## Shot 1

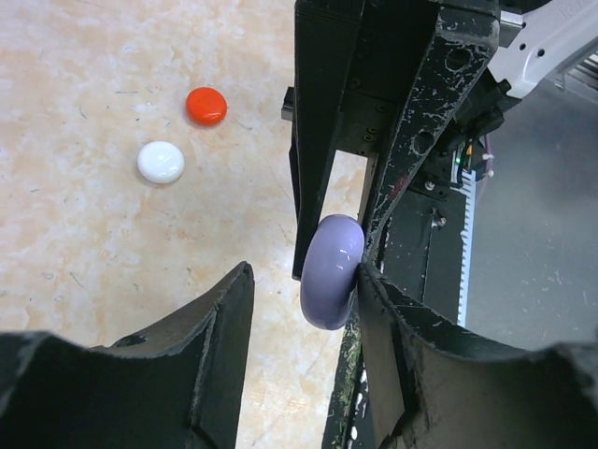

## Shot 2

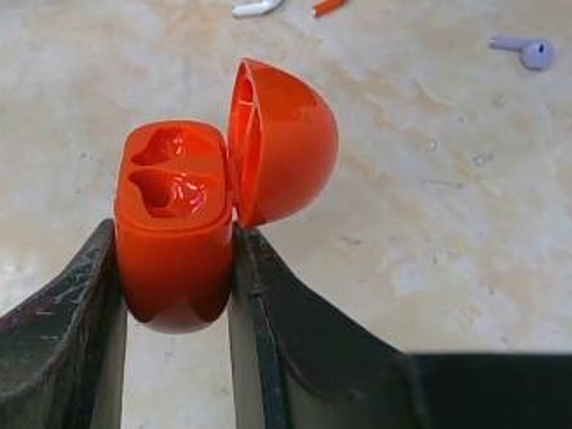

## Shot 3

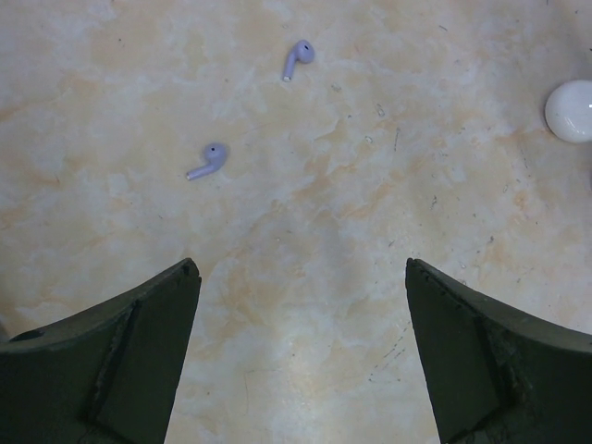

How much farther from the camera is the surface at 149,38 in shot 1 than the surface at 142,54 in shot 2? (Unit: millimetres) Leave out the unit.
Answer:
96
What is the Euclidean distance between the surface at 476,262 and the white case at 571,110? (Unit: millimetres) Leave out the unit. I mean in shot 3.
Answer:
137
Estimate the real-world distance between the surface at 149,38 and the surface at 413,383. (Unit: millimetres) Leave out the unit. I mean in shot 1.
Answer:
530
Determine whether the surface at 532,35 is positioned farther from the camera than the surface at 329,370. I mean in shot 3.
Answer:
yes
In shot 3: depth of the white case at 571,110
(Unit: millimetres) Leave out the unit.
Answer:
274
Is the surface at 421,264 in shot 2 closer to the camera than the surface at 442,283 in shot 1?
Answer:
yes
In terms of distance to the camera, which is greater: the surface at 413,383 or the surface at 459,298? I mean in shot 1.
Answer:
surface at 459,298
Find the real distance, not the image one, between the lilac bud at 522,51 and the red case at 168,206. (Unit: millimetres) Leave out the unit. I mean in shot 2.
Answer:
310
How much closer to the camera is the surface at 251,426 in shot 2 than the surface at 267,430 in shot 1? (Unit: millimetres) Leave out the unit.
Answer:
266
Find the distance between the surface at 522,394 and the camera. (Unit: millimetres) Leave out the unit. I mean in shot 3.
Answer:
69
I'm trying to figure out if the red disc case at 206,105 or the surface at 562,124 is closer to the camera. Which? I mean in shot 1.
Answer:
red disc case at 206,105
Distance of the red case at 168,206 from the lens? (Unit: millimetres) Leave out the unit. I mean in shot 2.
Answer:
122
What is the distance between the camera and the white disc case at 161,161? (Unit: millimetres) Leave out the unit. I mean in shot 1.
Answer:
398
